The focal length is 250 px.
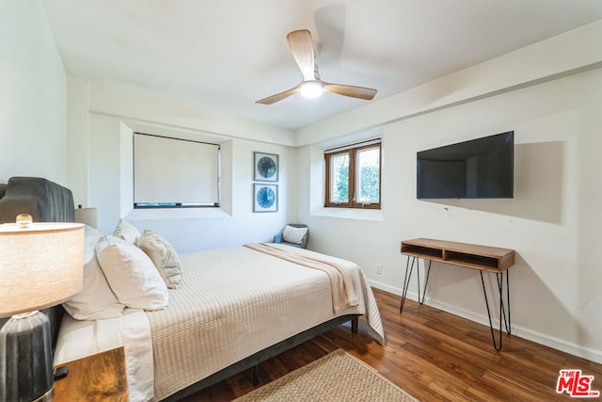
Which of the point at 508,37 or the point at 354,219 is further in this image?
the point at 354,219

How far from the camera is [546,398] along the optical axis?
1.51 m

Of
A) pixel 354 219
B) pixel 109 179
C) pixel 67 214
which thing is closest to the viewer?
pixel 67 214

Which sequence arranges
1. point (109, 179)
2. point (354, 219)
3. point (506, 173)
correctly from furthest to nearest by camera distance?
1. point (354, 219)
2. point (109, 179)
3. point (506, 173)

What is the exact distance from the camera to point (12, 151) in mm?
1248

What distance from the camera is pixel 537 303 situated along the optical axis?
2.08m

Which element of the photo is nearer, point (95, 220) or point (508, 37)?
point (508, 37)

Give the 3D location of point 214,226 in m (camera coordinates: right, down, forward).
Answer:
(-1.30, 0.38, 3.73)

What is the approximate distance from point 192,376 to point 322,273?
107cm

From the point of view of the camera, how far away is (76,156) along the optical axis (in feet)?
8.71

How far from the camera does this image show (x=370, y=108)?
3.25m

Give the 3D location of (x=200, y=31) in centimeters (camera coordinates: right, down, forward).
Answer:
(-75, -127, 186)

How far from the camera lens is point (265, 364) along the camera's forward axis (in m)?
1.83

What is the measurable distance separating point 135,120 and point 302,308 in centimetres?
294

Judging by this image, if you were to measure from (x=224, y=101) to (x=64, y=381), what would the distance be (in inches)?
118

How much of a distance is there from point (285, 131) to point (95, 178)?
2771 millimetres

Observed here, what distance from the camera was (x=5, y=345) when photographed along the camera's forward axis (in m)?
0.67

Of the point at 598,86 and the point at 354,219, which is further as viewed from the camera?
the point at 354,219

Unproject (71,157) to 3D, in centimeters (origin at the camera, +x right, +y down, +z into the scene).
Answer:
(-244, -46, 263)

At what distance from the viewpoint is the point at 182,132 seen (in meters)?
3.42

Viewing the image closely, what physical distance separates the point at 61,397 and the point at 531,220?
306 centimetres

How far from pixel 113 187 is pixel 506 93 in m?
4.24

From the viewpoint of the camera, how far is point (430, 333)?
87.8 inches
